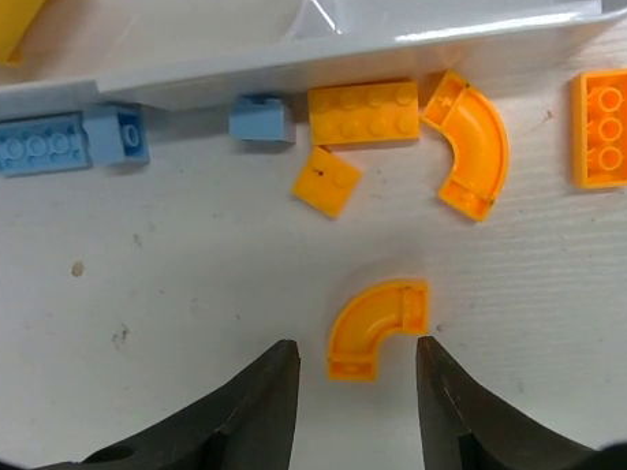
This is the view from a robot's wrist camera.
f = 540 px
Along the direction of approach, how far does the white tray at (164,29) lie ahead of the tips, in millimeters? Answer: 81 millimeters.
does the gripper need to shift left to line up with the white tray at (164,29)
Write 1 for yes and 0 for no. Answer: 1
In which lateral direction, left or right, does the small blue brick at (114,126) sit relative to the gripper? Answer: Left.
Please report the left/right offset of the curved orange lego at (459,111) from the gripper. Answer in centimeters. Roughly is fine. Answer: 3 centimeters to the right.
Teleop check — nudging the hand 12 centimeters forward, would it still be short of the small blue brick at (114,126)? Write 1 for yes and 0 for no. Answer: 0
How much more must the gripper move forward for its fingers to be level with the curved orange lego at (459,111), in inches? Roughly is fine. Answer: 2 inches.
